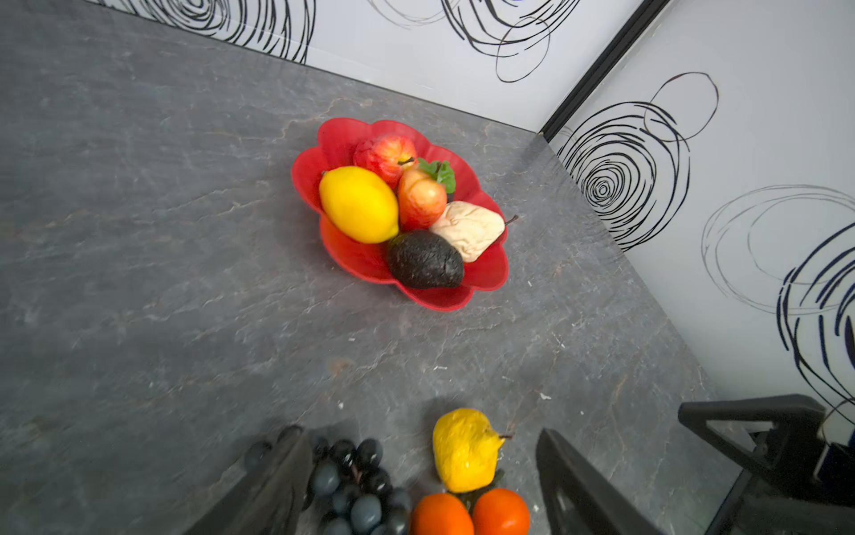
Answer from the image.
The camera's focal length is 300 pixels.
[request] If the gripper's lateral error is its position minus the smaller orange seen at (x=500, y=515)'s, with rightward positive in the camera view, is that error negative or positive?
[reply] Negative
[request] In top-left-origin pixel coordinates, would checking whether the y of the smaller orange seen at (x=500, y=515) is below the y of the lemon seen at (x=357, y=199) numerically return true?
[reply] No
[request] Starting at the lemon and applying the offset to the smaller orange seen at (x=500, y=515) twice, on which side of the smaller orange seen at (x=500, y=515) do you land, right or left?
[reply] Right
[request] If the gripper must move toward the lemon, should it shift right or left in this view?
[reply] Left
